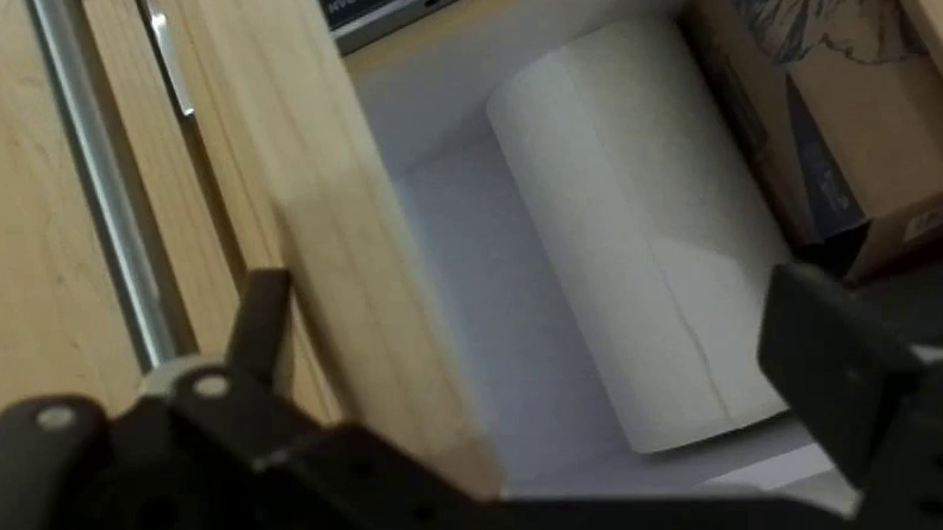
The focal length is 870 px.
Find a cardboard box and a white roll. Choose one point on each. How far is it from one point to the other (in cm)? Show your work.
Cardboard box: at (850, 130), depth ~ 45.5 cm
White roll: at (644, 201), depth ~ 59.1 cm
Gap across the image ~ 7.3 cm
Depth gap = 59.1 - 45.5 = 13.6 cm
Straight-line distance = sqrt(gap across the image**2 + depth gap**2) = sqrt(7.3**2 + 13.6**2) = 15.4 cm
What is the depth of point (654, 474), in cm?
58.6
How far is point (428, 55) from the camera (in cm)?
52.8
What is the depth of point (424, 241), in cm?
75.2
